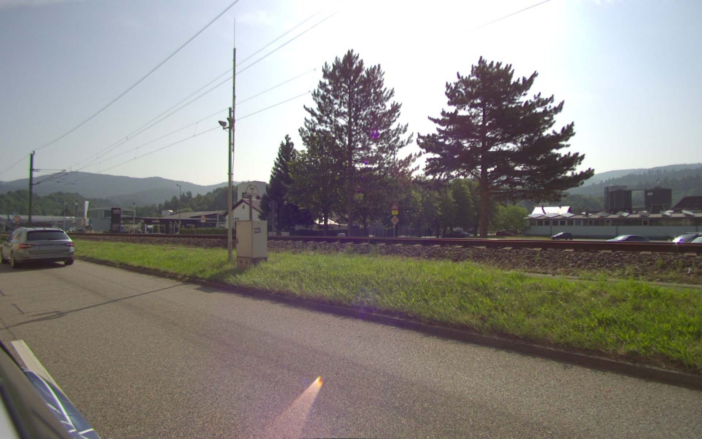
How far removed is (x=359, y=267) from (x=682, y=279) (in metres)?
5.35

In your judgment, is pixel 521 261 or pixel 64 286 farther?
pixel 64 286

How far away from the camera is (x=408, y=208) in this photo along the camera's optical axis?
50.3m

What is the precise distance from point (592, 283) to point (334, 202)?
31166 millimetres

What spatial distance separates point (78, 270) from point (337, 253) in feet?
31.3

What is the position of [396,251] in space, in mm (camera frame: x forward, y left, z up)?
(10117, -1400, -902)

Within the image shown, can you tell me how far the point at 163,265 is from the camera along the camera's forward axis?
1206 centimetres

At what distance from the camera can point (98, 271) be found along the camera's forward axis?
12554 millimetres

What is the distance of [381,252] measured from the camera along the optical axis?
10244mm

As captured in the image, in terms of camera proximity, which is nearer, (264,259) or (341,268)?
(341,268)

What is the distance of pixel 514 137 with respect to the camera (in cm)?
2285

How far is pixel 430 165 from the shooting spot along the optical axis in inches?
899

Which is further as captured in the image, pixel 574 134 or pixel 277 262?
pixel 574 134

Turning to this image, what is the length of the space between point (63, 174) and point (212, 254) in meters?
42.3

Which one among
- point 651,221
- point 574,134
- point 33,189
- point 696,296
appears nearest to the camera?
point 696,296

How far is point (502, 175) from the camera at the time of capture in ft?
76.7

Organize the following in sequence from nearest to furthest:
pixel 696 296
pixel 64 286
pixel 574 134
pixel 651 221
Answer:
pixel 696 296 < pixel 64 286 < pixel 574 134 < pixel 651 221

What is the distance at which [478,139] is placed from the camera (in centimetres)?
2236

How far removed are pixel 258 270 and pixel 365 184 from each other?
20984 millimetres

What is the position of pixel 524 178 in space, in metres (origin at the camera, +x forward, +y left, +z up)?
(22.88, -11.21, 2.43)

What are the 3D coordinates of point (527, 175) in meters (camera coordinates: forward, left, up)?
(21.54, -10.73, 2.45)

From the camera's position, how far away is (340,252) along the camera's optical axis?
36.5 feet

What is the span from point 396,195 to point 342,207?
24.6 ft
